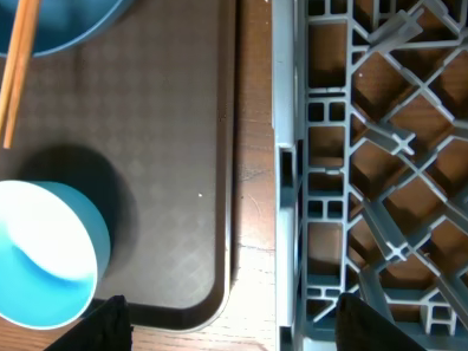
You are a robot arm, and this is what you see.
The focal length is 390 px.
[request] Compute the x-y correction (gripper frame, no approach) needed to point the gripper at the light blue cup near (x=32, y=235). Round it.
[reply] The alignment correction needed for the light blue cup near (x=32, y=235) in the gripper frame is 17 centimeters to the left and 11 centimeters down.
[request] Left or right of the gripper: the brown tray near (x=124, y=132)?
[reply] Relative to the end effector, the brown tray near (x=124, y=132) falls on the left.
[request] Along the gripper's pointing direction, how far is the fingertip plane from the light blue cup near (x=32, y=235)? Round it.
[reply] The forward distance from the fingertips along the tool axis to the light blue cup near (x=32, y=235) is 21 centimeters.
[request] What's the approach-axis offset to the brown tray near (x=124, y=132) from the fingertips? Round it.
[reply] The forward distance from the fingertips along the tool axis to the brown tray near (x=124, y=132) is 22 centimeters.
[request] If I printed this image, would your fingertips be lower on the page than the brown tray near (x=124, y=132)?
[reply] Yes.
